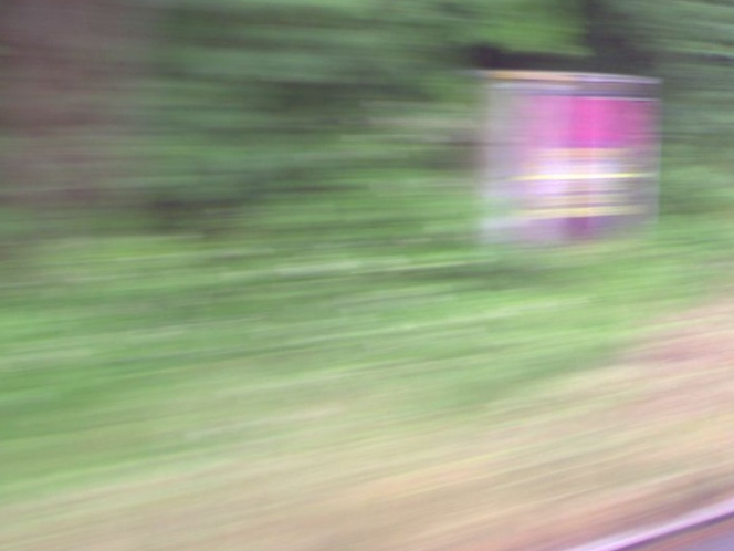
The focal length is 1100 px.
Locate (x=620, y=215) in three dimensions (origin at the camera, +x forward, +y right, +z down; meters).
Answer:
(5.77, 1.35, -0.29)

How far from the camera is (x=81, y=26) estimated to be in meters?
4.21

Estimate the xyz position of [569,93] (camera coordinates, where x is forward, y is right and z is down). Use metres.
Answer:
(5.46, 1.02, -0.88)

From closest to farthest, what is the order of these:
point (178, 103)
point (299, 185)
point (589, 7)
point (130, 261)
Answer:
point (130, 261), point (178, 103), point (299, 185), point (589, 7)

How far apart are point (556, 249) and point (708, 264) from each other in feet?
2.57

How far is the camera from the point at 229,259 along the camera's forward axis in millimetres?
4693

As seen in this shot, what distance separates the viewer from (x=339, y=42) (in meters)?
4.26

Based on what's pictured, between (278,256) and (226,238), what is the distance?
1.56 feet

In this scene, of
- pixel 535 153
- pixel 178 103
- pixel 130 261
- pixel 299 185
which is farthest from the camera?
pixel 535 153

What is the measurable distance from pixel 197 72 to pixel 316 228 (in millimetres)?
749

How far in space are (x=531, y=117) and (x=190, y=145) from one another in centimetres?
180

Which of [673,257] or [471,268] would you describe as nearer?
[471,268]

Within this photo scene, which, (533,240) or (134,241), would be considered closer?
(134,241)

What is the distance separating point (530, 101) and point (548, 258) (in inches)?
31.4

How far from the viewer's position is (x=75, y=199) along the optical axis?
175 inches

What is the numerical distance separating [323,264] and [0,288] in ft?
3.51

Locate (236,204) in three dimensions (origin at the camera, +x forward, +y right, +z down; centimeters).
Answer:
(458, -50, -28)

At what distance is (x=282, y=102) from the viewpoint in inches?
181

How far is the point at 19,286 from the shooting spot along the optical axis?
4.17 m

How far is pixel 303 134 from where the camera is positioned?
17.2 ft

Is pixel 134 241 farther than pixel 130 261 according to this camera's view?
Yes

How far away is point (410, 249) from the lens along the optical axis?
4672 millimetres

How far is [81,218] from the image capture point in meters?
4.47
